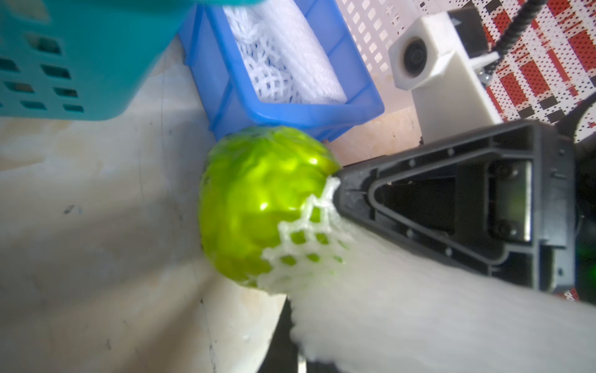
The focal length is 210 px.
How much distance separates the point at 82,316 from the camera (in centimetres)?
8.3

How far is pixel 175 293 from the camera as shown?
0.103m

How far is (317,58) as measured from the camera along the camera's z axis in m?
0.169

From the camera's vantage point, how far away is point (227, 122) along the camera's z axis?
122 millimetres

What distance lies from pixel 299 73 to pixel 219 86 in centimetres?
6.2

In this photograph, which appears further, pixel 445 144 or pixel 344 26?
pixel 344 26

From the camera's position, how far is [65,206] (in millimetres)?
89

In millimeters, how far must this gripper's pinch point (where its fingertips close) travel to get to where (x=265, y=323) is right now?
44

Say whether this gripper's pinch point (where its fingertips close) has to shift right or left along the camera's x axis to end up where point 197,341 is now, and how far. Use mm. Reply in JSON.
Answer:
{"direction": "left", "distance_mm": 51}

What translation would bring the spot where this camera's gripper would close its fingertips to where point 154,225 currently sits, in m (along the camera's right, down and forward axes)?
(-0.075, -0.031, 0.011)

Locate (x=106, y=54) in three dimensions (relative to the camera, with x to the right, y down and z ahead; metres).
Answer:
(-0.061, -0.038, 0.065)

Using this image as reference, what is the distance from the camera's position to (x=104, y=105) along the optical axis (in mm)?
92

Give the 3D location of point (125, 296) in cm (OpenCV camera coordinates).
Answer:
(-7.8, 4.6, 9.2)

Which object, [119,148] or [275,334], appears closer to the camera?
[275,334]

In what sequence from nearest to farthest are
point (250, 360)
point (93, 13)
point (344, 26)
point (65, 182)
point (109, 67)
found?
point (93, 13) → point (109, 67) → point (65, 182) → point (250, 360) → point (344, 26)

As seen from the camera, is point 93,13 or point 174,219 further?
point 174,219

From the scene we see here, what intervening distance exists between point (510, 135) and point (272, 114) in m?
0.097

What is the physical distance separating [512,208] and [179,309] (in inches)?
5.89

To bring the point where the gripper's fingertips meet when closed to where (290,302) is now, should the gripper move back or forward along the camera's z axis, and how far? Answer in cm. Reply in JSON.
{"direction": "back", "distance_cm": 2.4}

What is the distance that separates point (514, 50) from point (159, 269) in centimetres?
70.6

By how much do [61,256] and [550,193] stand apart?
7.49 inches

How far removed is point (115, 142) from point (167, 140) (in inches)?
0.91

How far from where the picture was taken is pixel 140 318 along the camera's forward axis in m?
0.093

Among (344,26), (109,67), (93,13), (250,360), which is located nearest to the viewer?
(93,13)

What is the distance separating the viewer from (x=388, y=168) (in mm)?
80

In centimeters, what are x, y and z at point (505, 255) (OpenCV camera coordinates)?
(7.7, 2.5, 7.9)

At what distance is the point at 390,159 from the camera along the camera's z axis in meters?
0.079
